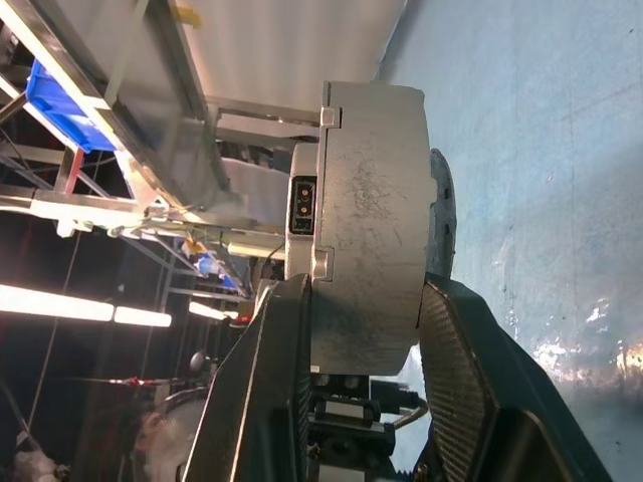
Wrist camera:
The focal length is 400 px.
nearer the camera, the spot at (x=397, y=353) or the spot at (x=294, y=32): the spot at (x=397, y=353)
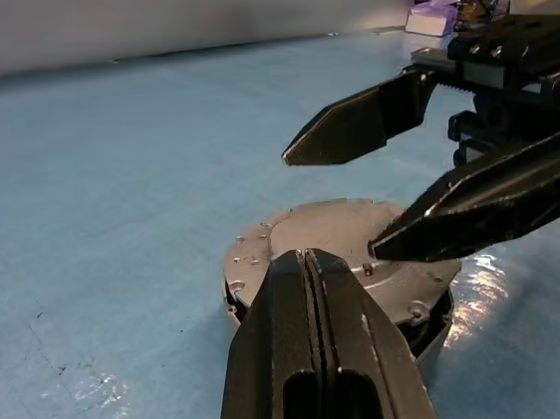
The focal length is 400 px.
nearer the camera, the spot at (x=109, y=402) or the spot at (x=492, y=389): the spot at (x=109, y=402)
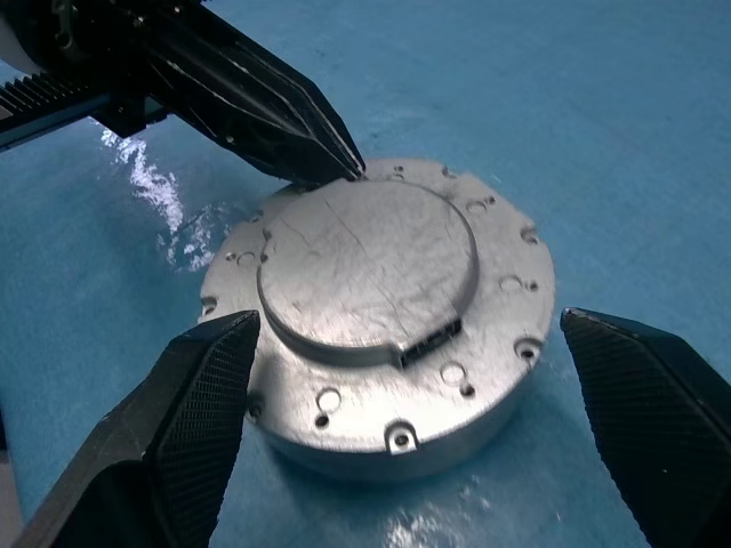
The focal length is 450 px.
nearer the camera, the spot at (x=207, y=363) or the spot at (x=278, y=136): the spot at (x=207, y=363)
